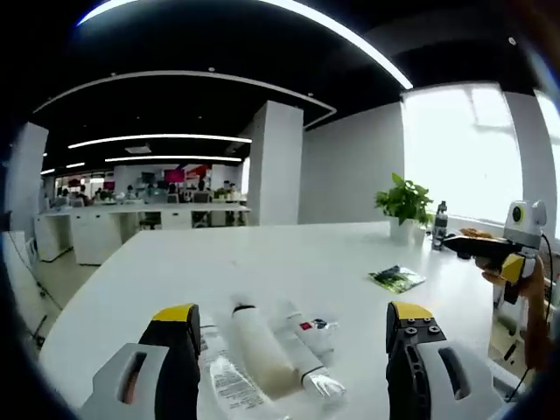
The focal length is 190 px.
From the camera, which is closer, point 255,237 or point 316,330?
point 316,330

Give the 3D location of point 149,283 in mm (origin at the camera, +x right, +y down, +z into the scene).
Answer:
(-321, 144, 320)

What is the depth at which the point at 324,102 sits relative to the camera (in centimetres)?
286.3

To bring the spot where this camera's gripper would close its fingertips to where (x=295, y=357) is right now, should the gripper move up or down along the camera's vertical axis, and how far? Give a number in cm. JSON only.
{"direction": "down", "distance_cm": 10.4}

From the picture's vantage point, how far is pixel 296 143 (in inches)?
127.08

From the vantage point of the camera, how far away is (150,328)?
0.203 ft

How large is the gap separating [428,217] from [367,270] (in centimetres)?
69.2

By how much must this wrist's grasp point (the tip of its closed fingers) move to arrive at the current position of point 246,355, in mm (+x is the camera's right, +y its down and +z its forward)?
(-48, 110, 51)

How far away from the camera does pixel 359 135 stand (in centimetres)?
277.6

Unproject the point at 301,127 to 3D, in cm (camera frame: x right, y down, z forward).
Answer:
(23.7, -178.6, 321.0)

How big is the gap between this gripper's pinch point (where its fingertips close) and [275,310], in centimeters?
21.5

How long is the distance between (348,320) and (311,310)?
2.81 inches

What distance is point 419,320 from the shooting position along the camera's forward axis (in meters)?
0.07

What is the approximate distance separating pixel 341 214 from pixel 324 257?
108.09 inches

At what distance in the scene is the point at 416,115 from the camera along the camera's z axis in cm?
182.1

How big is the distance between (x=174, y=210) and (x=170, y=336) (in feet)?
8.35

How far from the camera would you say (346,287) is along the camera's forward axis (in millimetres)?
404

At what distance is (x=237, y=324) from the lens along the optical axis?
223 mm

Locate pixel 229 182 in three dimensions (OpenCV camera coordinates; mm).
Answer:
(-1708, -1119, 5086)

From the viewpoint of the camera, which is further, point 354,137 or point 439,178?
point 354,137

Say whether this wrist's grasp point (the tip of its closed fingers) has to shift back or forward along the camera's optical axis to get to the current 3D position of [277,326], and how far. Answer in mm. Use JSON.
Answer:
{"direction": "forward", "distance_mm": 104}

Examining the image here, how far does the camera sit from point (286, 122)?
3.06 metres

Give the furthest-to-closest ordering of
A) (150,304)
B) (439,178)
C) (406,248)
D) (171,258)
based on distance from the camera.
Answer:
(439,178) → (406,248) → (171,258) → (150,304)

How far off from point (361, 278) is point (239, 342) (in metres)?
0.35

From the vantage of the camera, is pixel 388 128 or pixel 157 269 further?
pixel 388 128

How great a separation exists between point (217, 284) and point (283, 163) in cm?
306.1

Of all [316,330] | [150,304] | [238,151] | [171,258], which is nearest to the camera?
[316,330]
